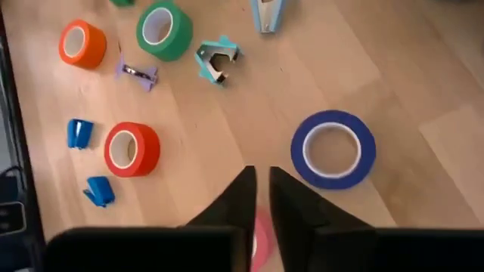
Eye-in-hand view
Is the breadth of the blue tape roll located at x=327, y=119 smaller than 30 mm?
1. Yes 2. No
2.
If I'm looking through this camera, how far away is the blue tape roll located at x=327, y=119?
1. 196 mm 2. 99 mm
1.
